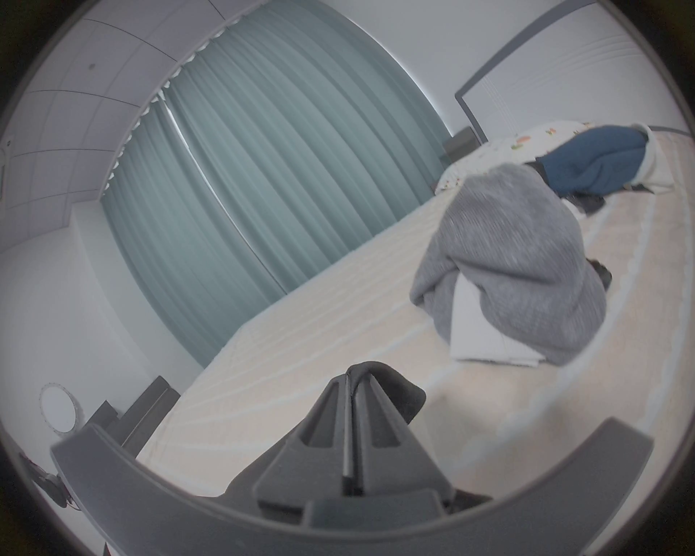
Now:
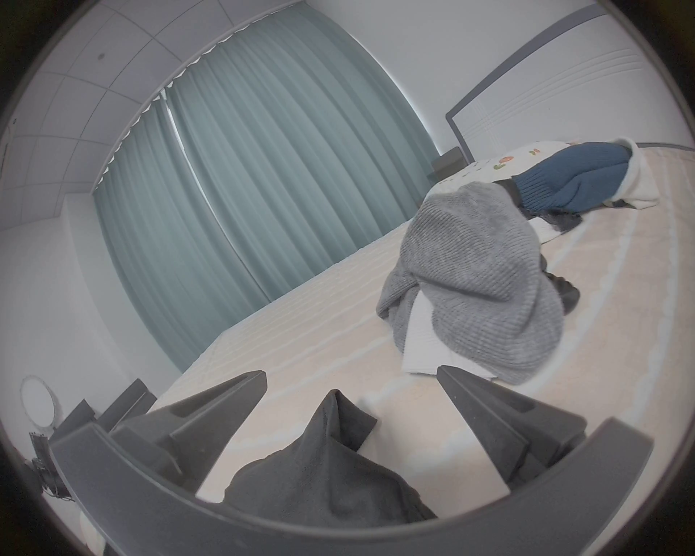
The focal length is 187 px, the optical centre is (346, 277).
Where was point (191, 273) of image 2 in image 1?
[206, 270]
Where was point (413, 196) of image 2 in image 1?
[426, 179]
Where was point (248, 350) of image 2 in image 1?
[272, 343]
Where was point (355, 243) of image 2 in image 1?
[369, 229]
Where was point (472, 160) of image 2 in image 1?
[485, 139]
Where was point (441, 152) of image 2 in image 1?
[452, 133]
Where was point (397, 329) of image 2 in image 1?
[438, 316]
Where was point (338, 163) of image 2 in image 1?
[347, 149]
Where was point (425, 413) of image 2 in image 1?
[477, 398]
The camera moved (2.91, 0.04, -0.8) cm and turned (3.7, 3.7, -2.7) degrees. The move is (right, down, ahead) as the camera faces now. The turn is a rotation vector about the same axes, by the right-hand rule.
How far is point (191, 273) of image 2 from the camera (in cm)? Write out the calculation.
Match in image 1: (206, 270)
Lens distortion: too large to triangulate
Estimated depth: about 133.4 cm
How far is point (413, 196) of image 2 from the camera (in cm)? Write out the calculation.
Match in image 1: (426, 179)
Lens distortion: too large to triangulate
Estimated depth: about 130.9 cm
